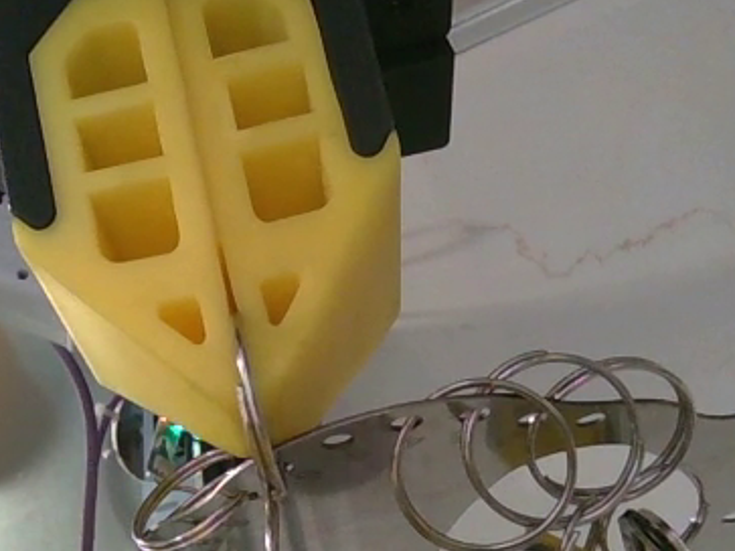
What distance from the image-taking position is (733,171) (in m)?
0.47

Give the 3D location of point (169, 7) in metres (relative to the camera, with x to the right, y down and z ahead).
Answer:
(-0.027, -0.036, 0.108)

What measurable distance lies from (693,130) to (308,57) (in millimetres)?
432

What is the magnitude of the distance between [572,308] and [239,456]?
0.38 metres

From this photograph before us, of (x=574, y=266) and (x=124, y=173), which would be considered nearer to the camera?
(x=124, y=173)

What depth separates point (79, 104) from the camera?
0.10m

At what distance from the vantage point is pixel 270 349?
9.3 cm

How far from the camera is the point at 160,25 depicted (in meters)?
0.11

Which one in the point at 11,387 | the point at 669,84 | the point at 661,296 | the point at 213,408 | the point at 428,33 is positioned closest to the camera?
the point at 213,408

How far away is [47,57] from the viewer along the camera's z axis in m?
0.10

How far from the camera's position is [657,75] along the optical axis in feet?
1.70

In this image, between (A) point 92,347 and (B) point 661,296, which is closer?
(A) point 92,347

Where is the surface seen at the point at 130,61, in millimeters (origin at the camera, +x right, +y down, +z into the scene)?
(-33, -29, 109)

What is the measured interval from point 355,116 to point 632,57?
474 millimetres

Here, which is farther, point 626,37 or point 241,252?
point 626,37

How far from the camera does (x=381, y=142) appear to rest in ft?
0.34

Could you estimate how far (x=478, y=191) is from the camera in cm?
52.2

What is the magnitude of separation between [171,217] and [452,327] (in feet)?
1.26

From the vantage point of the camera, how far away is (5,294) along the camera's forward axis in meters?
0.35

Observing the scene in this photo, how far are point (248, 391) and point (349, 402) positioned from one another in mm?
389

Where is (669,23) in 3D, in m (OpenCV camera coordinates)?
(0.186, -0.156, 0.537)

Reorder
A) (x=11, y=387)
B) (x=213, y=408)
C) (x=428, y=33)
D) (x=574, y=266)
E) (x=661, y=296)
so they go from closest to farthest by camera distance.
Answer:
(x=213, y=408)
(x=428, y=33)
(x=661, y=296)
(x=574, y=266)
(x=11, y=387)

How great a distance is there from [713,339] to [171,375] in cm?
38.1
